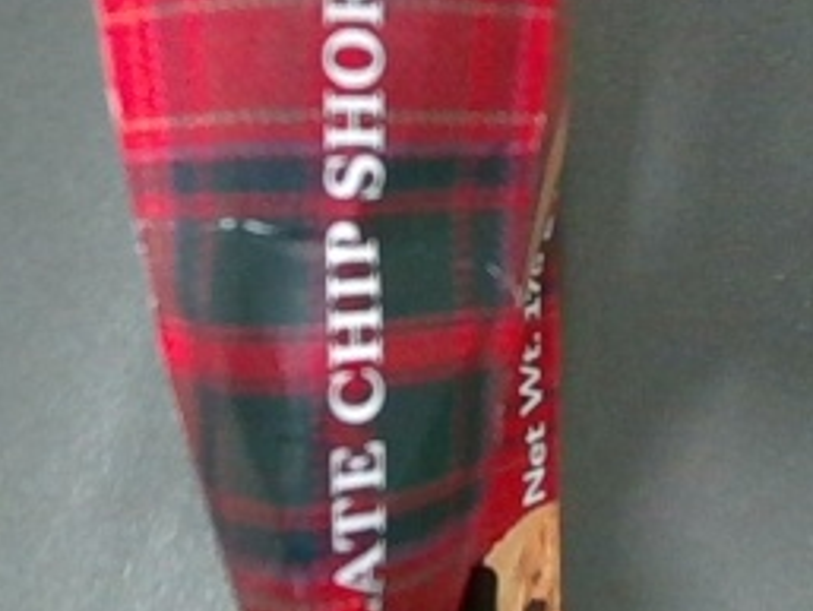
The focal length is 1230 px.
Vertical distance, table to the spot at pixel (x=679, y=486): 0 centimetres
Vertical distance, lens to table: 19 centimetres
